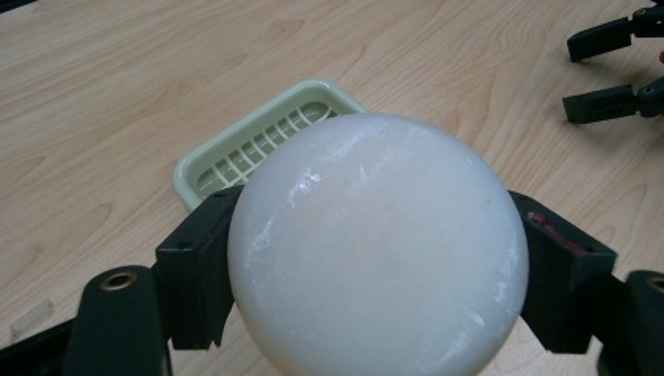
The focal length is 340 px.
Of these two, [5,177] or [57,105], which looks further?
[57,105]

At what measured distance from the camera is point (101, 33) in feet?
0.955

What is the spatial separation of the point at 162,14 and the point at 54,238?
215 mm

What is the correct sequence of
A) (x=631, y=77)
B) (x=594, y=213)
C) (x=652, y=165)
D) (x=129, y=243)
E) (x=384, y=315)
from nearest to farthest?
1. (x=384, y=315)
2. (x=129, y=243)
3. (x=594, y=213)
4. (x=652, y=165)
5. (x=631, y=77)

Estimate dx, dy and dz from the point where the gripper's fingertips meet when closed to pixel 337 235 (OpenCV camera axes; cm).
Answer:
(-0.9, 0.1, -5.4)

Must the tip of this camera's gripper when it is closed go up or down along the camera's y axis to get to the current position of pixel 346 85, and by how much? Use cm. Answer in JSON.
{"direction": "up", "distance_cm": 9.0}

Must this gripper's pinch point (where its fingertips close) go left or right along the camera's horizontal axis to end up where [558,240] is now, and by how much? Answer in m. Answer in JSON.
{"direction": "right", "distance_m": 0.036}

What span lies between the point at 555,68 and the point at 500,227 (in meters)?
0.306

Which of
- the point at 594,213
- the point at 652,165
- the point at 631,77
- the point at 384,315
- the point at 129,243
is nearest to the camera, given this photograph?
the point at 384,315

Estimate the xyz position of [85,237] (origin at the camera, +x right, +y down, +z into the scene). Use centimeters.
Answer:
(-14.9, 2.9, 20.3)

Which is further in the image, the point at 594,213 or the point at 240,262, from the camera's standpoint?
the point at 594,213

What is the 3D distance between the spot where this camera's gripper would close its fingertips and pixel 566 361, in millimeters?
159

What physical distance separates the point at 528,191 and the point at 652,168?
10.0 cm

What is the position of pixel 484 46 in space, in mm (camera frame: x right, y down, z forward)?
(137, -128, 304)

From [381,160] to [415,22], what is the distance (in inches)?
11.84

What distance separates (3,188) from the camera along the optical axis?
0.710 ft

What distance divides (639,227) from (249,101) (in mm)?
284

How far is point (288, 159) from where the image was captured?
0.224 ft

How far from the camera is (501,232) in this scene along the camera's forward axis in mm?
60

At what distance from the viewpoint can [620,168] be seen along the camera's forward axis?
24.4 cm

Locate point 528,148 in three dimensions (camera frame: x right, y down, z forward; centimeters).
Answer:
(14.5, -3.0, 25.0)

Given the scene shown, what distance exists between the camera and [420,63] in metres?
0.289

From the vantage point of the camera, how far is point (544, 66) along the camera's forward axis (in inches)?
11.58

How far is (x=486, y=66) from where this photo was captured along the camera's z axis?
290 mm

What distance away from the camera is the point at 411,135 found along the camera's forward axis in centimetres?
6.7

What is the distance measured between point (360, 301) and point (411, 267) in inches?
0.40

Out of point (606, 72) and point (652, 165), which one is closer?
point (652, 165)
